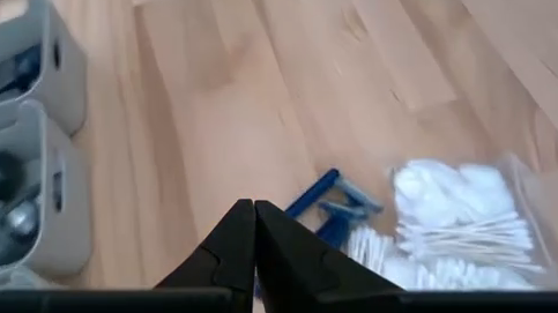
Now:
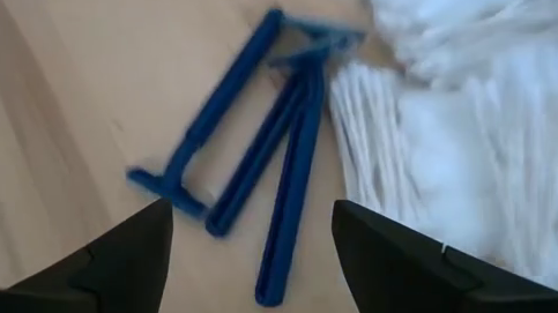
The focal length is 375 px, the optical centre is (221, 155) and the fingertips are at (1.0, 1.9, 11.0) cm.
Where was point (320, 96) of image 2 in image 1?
[343, 237]
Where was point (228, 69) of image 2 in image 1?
[296, 199]
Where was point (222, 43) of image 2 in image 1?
[293, 175]
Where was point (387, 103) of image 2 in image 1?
[378, 259]
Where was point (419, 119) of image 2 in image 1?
[393, 275]
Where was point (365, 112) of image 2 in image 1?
[364, 260]
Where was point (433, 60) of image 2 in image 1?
[415, 244]
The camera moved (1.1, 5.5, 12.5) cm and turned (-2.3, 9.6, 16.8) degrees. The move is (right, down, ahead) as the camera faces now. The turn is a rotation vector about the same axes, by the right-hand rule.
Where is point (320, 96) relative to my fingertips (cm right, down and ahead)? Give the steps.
Match in image 1: (343, 237)
Lens distortion: small
Corrected for the turn = (343, 237) rotated by (2.3, -9.6, -16.8) degrees = (292, 191)
Parallax in y = 191 − 96 = 95 px
Pixels from centre = 191 − 155 = 36 px
Depth = (focal length × move down − pixels from centre × move ahead) ÷ parallax = (375 × 5.5 − 36 × 12.5) ÷ 95 = (2062.5 − 450) ÷ 95 = 1612.5 ÷ 95 = 17.0 cm
Right of the camera = (x − centre x) × depth ÷ focal length = (320 − 221) × 17.0 ÷ 375 = 4.5 cm
Down from the camera = (y − centre y) × depth ÷ focal length = (96 − 155) × 17.0 ÷ 375 = -2.7 cm
Offset = (right, down, depth) − fingertips = (4.5, -2.7, 17.0) − (1.0, 1.9, 11.0) = (3.5, -4.6, 6.0) cm
Would closing now pinch that exact spot? no
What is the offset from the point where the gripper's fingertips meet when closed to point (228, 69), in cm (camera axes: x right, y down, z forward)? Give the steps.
Match in image 1: (296, 199)
Lens distortion: small
Corrected for the turn = (296, 199) rotated by (2.3, -9.6, -16.8) degrees = (240, 169)
Parallax in y = 169 − 69 = 100 px
Pixels from centre = 169 − 155 = 14 px
Depth = (focal length × move down − pixels from centre × move ahead) ÷ parallax = (375 × 5.5 − 14 × 12.5) ÷ 100 = (2062.5 − 175) ÷ 100 = 1887.5 ÷ 100 = 18.9 cm
Right of the camera = (x − centre x) × depth ÷ focal length = (228 − 221) × 18.9 ÷ 375 = 0.4 cm
Down from the camera = (y − centre y) × depth ÷ focal length = (69 − 155) × 18.9 ÷ 375 = -4.3 cm
Offset = (right, down, depth) − fingertips = (0.4, -4.3, 18.9) − (1.0, 1.9, 11.0) = (-0.6, -6.2, 7.9) cm
Would closing now pinch that exact spot? no
